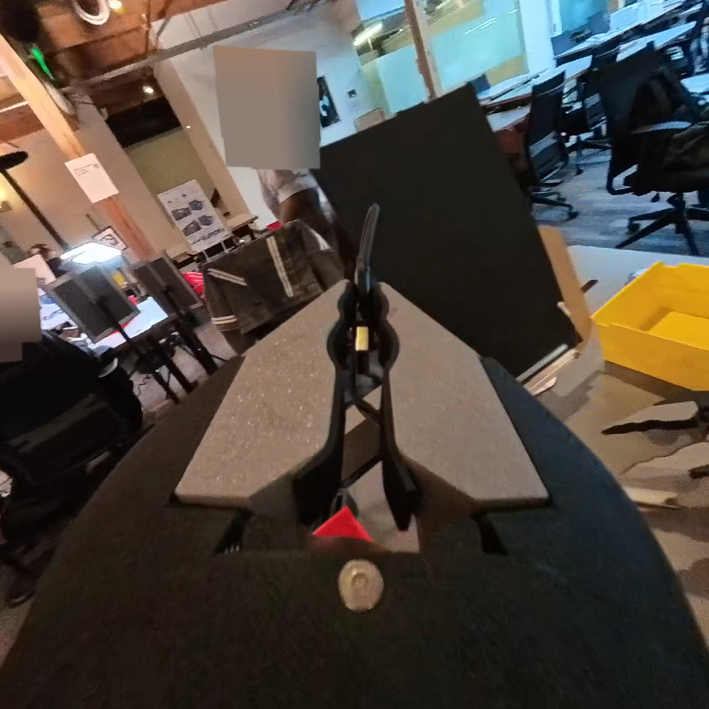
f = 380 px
camera range to point (233, 312) = 1.66m
point (59, 341) distance to camera = 1.70m
farther one between point (99, 348) and point (490, 532) = point (99, 348)
range point (490, 532) to point (273, 267) = 1.65m
camera-to-point (185, 617) distance = 0.05m
point (503, 335) camera range = 0.60m
